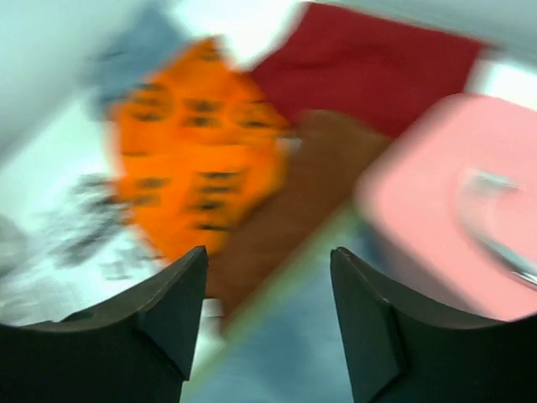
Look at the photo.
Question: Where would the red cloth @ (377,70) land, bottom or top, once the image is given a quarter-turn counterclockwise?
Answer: top

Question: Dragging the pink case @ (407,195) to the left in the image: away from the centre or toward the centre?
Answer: toward the centre

